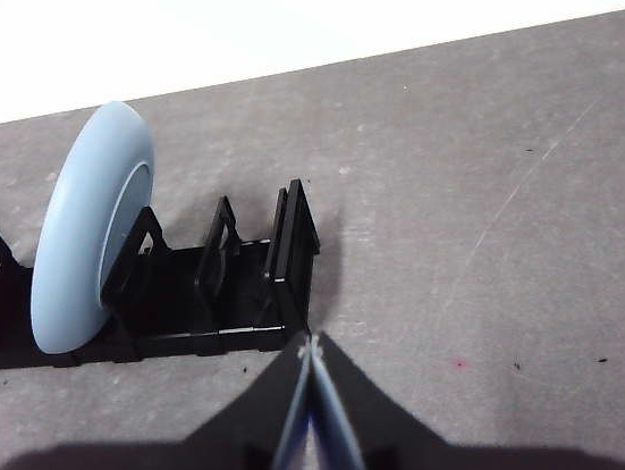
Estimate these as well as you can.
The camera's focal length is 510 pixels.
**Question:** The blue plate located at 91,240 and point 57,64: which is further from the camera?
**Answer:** point 57,64

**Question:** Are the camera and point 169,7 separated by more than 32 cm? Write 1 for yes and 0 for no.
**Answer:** 1

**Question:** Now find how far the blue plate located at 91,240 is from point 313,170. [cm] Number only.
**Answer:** 29.0

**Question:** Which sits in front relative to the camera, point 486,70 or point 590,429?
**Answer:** point 590,429

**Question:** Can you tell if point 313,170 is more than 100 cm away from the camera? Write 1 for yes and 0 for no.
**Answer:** 0

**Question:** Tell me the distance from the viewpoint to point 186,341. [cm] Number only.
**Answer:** 40.5

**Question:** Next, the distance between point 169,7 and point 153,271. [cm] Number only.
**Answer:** 45.8

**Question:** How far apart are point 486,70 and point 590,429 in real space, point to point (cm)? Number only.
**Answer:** 47.4

